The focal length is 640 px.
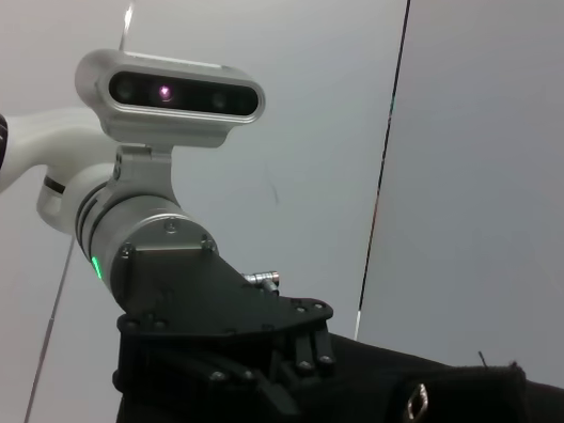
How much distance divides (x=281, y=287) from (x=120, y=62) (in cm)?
64.1

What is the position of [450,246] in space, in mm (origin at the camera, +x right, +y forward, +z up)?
(205, 782, -42)

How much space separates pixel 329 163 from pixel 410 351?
0.943 feet

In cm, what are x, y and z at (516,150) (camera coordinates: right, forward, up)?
(26.8, 73.5, 7.0)

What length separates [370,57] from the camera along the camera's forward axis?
972 mm

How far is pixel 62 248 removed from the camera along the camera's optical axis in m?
0.751

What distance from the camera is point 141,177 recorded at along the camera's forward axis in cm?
29.6

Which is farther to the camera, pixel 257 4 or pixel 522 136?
pixel 257 4

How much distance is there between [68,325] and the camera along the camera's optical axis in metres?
0.751

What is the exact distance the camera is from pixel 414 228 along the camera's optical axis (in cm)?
84.5

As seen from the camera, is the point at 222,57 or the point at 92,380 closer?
the point at 92,380

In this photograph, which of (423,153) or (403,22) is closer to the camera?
(423,153)

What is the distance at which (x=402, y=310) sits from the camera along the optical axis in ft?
2.708

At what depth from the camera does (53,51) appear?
76.3 cm

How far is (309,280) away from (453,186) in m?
0.232

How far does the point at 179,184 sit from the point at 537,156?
0.425m

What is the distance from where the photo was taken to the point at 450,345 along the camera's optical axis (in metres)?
0.738

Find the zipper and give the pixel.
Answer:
(413,404)
